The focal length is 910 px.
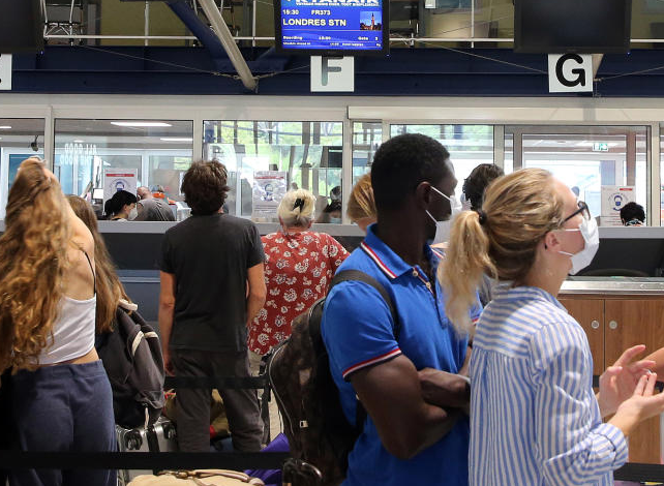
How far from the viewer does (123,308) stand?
131 inches

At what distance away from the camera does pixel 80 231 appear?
275 cm

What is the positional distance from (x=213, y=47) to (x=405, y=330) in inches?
436

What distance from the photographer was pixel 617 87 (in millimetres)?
12409

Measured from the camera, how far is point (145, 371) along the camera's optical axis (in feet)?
10.8

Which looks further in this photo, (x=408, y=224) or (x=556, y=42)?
(x=556, y=42)

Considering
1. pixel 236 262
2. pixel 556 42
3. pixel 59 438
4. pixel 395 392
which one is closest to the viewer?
pixel 395 392

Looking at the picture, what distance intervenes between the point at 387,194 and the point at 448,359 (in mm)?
352

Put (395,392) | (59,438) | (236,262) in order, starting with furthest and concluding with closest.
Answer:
(236,262) → (59,438) → (395,392)

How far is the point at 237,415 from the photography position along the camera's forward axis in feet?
14.1

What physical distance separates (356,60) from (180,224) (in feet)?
29.4

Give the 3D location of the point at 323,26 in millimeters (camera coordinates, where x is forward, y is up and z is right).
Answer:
(8727, 2080, -83)

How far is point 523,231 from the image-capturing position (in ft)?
5.55

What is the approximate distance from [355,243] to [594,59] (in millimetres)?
5824

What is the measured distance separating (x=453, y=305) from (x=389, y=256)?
0.51ft

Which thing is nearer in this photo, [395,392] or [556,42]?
[395,392]

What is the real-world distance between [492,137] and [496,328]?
1124 centimetres

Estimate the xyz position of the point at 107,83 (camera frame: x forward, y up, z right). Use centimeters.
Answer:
(1308, 228, -320)

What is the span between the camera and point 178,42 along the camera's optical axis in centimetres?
1361

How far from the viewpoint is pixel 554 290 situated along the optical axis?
172cm

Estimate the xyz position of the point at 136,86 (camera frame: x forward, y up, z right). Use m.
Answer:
(12.99, 2.22, -2.77)

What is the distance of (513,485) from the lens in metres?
1.62

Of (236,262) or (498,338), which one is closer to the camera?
(498,338)
